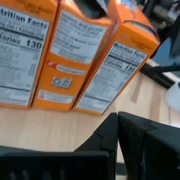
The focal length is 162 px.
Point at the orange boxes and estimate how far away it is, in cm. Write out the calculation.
Pixel: (61, 55)
Opposite edges: (47, 52), (91, 64)
Apparent size = sqrt((91 - 47)**2 + (64 - 52)**2) = 46 px
Physical size ~ 3.8 cm
Depth = focal length * physical size / apparent size = 162 * 3.8 / 46 = 13.4 cm
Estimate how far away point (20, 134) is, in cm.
15.9
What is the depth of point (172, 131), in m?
0.06
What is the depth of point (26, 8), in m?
0.10
